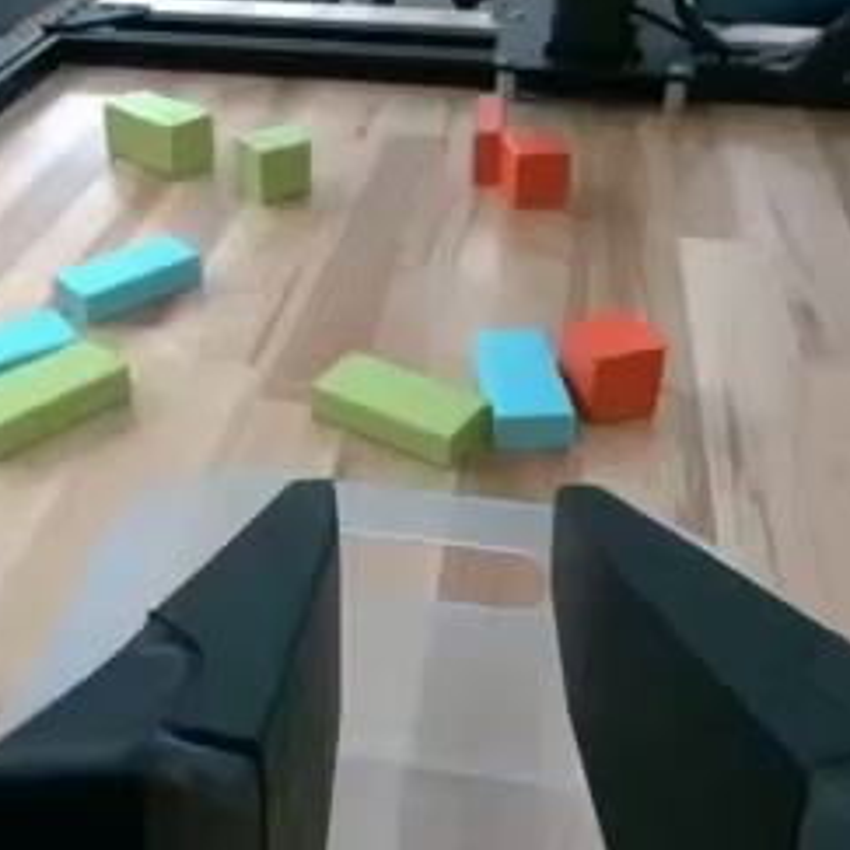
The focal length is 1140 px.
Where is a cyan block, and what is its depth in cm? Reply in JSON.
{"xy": [519, 376], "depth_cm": 43.1}
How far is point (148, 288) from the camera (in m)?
0.504
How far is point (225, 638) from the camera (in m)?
0.074
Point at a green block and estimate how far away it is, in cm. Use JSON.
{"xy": [386, 404], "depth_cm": 41.5}
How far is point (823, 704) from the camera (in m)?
0.065
